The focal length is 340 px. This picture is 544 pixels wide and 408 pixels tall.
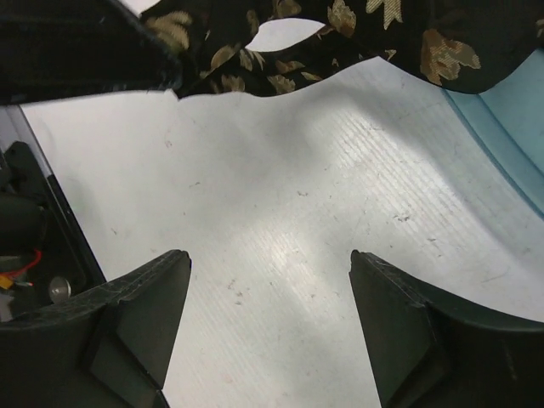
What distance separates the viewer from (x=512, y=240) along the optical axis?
22.4 cm

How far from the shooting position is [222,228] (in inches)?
11.79

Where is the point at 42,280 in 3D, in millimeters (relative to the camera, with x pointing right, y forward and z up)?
(-247, 359, -85)

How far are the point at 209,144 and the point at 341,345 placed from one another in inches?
8.07

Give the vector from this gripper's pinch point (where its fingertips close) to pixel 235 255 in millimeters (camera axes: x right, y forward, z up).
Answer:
(-27, 144, -27)

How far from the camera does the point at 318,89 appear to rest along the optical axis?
279 mm

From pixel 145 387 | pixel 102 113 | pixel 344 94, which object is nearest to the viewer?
pixel 145 387

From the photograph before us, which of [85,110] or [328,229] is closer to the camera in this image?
[328,229]

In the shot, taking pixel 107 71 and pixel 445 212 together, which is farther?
pixel 445 212

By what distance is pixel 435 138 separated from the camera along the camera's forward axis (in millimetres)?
245

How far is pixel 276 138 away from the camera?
0.29m

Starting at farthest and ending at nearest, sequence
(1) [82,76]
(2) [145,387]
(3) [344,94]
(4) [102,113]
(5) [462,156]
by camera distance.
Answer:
(4) [102,113]
(3) [344,94]
(5) [462,156]
(1) [82,76]
(2) [145,387]

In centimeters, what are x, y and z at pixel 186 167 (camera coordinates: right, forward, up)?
(-7.9, 31.7, 3.3)

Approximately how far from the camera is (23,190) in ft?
1.25

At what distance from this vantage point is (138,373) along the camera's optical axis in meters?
0.09

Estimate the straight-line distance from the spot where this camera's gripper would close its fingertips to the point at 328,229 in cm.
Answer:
12.8

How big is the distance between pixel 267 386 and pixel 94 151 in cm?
29.2

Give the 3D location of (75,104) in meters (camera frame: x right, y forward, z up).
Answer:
(-0.221, 0.376, 0.111)

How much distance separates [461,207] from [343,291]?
10.5cm

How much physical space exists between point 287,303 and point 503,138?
0.616 ft

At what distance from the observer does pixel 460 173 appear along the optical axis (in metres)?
0.24

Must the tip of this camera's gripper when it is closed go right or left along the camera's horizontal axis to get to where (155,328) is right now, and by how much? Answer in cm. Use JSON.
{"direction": "left", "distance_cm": 3.4}

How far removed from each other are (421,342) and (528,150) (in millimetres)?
212

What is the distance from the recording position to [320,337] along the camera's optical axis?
10.33 inches

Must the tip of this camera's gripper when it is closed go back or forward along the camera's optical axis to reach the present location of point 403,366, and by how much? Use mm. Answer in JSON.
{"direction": "back", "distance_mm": 58}

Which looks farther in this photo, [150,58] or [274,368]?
[274,368]

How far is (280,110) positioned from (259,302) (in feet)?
0.54
